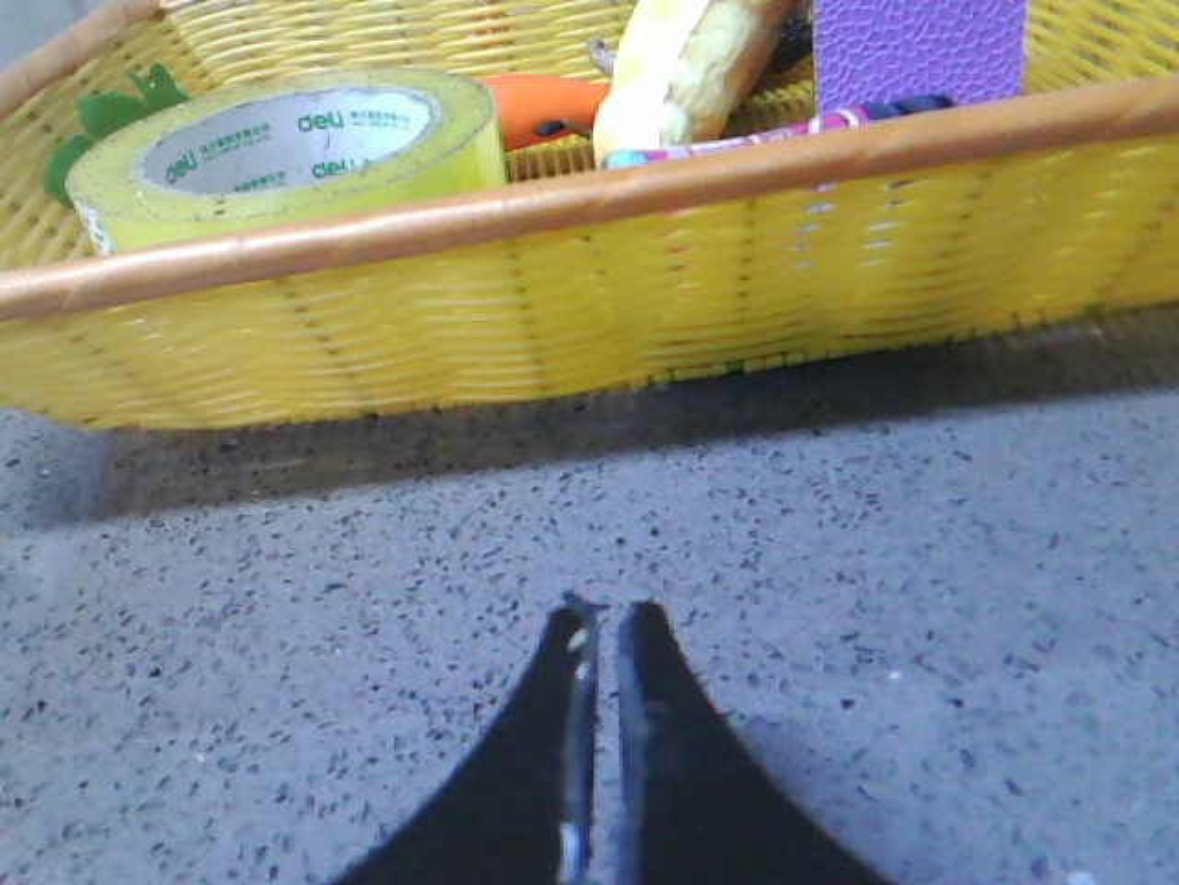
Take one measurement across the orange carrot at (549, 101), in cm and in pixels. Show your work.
True size ≈ 2.3 cm
Endpoints: (543, 73), (557, 138)
Size in the image = √((557 − 543)² + (138 − 73)²) = 66 px
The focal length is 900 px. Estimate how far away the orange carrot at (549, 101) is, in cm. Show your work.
Distance from the camera = focal length × true size ÷ size in the image = 900 × 2.3 ÷ 66 = 31.4 cm
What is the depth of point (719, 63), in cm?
28.8
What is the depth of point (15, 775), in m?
0.16
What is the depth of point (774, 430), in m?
0.21
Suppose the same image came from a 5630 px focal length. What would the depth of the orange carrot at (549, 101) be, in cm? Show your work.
Distance from the camera = focal length × true size ÷ size in the image = 5630 × 2.3 ÷ 66 = 196.2 cm
